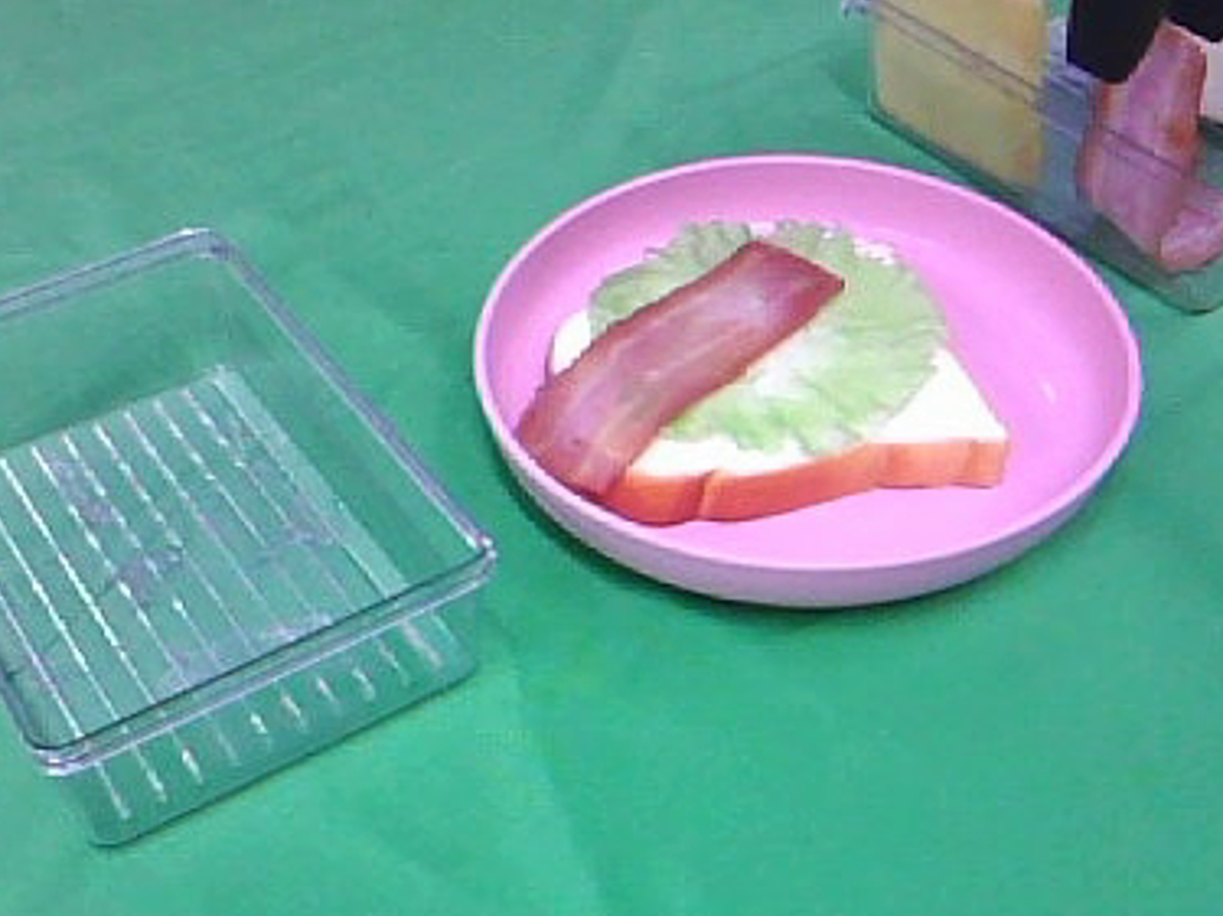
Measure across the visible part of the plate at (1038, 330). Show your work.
Actual size ~ 20.7 cm
Edges: (477, 379), (1139, 379)
Size in the image = 1139 - 477 = 662 px
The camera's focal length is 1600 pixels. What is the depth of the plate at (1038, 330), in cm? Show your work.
Depth = focal length * actual size / size in the image = 1600 * 20.7 / 662 = 50.0 cm
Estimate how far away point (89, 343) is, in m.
0.540
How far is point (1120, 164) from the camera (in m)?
0.560
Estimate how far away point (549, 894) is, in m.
0.423
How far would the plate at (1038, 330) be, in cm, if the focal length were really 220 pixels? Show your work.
Depth = focal length * actual size / size in the image = 220 * 20.7 / 662 = 6.9 cm
